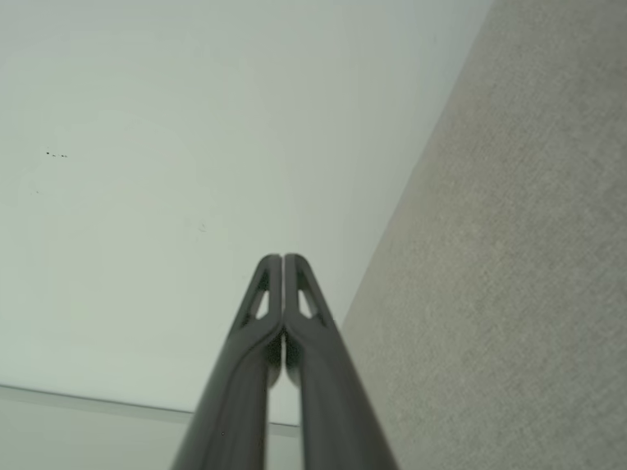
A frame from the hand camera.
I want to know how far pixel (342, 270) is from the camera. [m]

0.772 metres

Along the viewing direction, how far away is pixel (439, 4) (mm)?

525 millimetres

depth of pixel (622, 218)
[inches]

7.0 inches

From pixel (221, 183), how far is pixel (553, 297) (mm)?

542 millimetres

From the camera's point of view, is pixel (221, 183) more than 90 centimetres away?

no

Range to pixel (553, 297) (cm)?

20.5 centimetres

